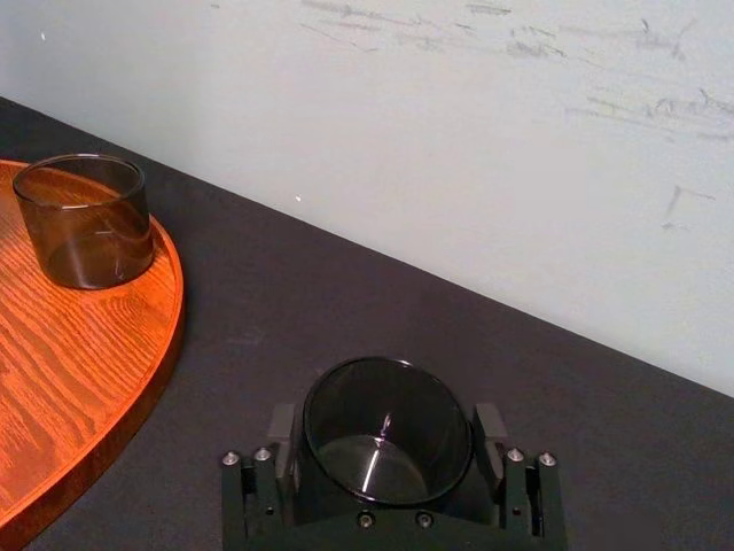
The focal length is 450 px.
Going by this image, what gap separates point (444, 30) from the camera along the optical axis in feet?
0.919

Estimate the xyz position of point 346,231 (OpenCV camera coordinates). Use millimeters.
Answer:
(-19, -44, 386)

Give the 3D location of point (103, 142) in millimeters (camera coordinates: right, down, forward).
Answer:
(-269, -141, 453)

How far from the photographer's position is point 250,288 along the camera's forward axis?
1.019ft

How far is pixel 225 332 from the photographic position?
0.274 m

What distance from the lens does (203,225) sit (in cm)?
36.3

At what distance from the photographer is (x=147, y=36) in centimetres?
37.7

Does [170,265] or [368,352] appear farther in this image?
[170,265]

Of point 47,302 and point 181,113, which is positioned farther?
point 181,113

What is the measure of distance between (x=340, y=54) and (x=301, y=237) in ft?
0.460

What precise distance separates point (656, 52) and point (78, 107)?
1.641 ft

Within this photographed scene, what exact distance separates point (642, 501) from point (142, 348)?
0.908 feet

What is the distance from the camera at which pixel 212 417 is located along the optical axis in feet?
0.745

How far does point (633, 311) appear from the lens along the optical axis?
0.313 meters

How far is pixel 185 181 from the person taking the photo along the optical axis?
1.370ft

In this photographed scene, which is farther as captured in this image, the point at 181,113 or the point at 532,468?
the point at 181,113

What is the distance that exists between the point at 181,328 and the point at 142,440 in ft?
0.231
